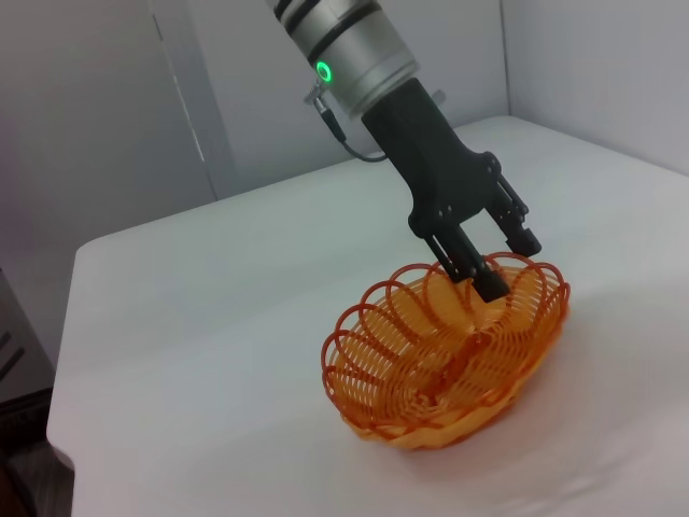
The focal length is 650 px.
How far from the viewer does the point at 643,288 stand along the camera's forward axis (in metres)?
0.472

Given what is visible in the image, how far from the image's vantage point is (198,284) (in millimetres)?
634

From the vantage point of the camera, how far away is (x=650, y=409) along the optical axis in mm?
368

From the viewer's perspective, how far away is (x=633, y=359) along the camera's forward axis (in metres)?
0.408

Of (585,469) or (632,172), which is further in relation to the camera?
(632,172)

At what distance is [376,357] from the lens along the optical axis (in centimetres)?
42.4

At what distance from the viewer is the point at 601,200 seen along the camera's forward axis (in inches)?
24.02

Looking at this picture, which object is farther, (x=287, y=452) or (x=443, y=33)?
(x=443, y=33)

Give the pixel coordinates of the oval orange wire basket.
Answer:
(447, 349)

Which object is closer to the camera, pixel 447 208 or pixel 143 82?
pixel 447 208

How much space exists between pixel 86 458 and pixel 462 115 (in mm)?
662

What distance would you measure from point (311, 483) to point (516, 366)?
0.454 feet

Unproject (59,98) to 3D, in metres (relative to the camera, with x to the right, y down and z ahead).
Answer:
(-0.407, -0.226, 0.919)

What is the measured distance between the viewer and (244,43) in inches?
31.39

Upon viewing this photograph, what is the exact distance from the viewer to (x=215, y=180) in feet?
3.238

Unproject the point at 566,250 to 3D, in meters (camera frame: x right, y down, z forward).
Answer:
(0.178, -0.008, 0.542)

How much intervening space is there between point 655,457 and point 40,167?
89.7cm

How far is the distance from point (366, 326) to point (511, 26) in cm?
57.3
